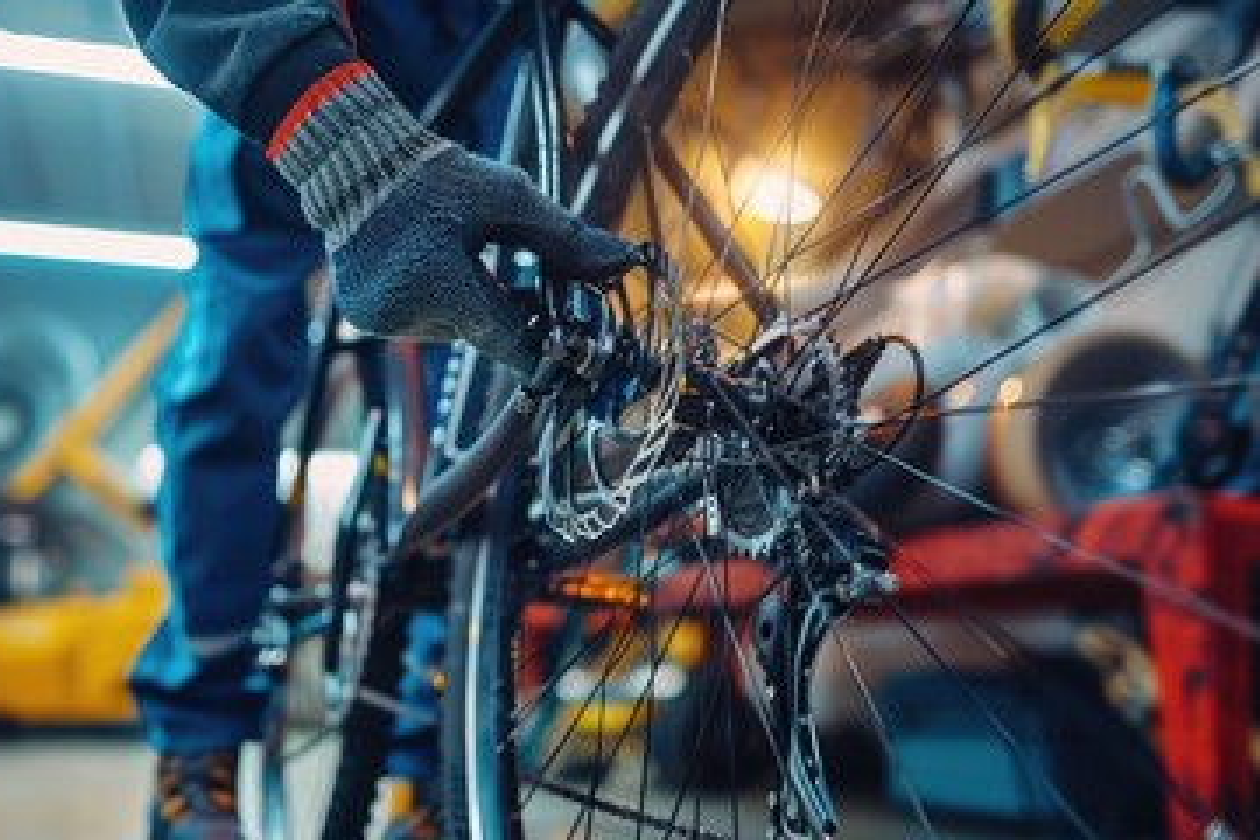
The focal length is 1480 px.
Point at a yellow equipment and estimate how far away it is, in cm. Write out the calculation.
Pixel: (78, 628)
Edges: (47, 722), (169, 306)
Apparent span = √((169 - 47)² + (722 - 306)²) = 434 px
Physical span ≈ 122.3 cm
Distance = focal length · physical span / apparent span = 1480 · 122.3 / 434 = 417.1 cm
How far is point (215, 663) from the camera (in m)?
1.192
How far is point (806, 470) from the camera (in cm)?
76.7
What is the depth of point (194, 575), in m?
1.193
